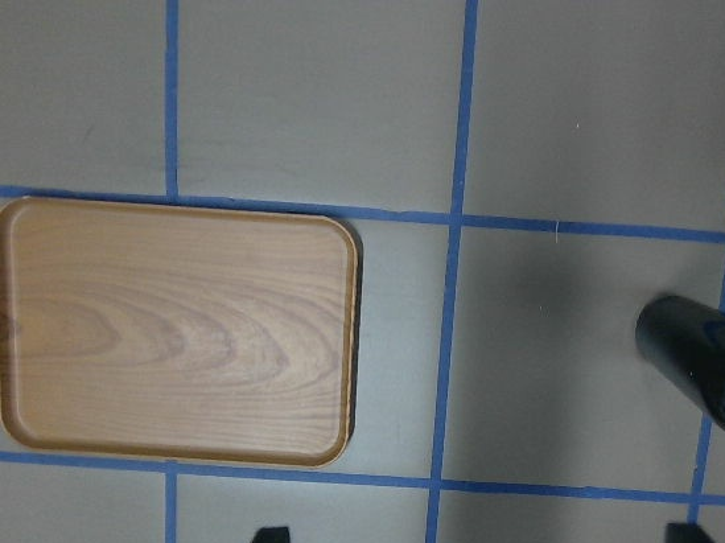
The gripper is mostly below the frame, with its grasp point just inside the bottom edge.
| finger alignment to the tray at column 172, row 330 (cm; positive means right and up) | (-23.5, +0.7) |
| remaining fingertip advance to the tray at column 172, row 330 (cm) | 37.8 |
